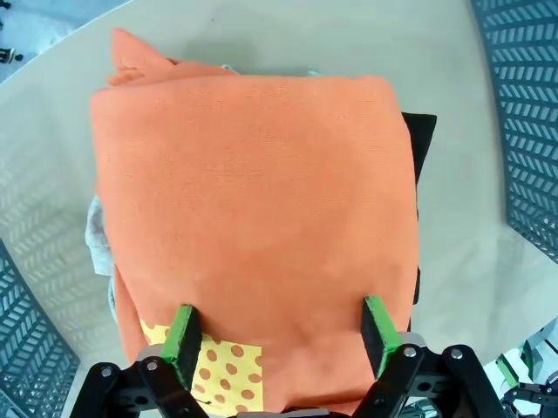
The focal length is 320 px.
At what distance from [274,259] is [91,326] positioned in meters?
0.292

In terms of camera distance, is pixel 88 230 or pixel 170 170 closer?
pixel 170 170

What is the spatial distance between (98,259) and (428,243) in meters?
0.293

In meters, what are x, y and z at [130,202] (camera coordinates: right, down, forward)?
(-0.063, -0.004, 0.125)

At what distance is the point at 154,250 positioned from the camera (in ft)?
0.418

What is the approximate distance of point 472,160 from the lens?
27.1 centimetres

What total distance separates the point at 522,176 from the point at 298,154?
271 mm

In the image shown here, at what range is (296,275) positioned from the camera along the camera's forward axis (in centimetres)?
13.0

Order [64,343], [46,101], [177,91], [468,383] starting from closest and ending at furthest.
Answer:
1. [468,383]
2. [177,91]
3. [46,101]
4. [64,343]

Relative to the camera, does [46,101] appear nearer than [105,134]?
No

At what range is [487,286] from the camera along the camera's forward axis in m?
0.331

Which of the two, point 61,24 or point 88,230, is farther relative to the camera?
point 61,24

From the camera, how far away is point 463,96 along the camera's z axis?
0.248m

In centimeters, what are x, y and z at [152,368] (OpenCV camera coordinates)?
(-4.1, 5.1, 8.8)

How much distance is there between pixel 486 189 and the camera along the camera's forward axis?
283 millimetres

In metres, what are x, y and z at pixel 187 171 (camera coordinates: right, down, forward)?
(-0.035, -0.016, 0.121)

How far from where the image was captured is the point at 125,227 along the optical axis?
0.129 meters

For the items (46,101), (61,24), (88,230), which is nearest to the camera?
(88,230)

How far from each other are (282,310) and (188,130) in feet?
0.279

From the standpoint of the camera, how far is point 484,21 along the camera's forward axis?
0.214 meters

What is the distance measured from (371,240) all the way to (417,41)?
0.204 m

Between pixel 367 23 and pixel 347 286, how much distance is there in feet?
0.697

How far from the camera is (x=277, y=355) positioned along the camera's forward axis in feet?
0.456
